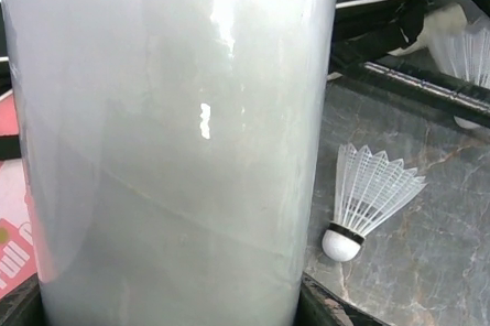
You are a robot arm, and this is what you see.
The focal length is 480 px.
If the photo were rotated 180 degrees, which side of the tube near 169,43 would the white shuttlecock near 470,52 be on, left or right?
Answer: Left
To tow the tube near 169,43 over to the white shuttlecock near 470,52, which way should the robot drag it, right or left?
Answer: Right
